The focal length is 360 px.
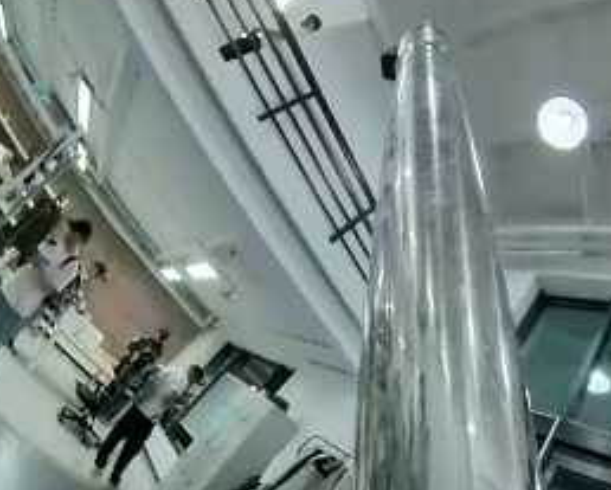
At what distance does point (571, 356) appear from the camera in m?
2.861

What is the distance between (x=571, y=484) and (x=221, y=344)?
7.261m

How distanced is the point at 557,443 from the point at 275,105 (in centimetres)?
385.5

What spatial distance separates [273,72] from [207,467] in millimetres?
3830

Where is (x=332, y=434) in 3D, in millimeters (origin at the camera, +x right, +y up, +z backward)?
(180, -1888, -3391)

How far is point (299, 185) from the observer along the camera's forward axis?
3.422 m

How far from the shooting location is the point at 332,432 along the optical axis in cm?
341.4

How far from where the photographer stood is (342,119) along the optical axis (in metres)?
3.931

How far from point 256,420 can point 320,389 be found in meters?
0.915

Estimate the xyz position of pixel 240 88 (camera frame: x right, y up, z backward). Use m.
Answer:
(-0.547, 1.232, -3.099)

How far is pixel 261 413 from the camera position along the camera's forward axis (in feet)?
12.053

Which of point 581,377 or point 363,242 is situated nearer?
point 581,377

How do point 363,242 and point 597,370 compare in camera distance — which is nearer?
point 597,370

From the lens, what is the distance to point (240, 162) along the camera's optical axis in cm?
315.9

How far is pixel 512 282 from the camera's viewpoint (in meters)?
3.874

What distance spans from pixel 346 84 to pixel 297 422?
12.158 feet

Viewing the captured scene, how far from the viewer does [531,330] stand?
3529 mm

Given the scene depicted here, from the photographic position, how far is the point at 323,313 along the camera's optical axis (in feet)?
11.430

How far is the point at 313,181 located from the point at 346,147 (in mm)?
505

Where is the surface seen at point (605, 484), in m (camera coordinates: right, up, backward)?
(2.087, -1.634, -1.564)
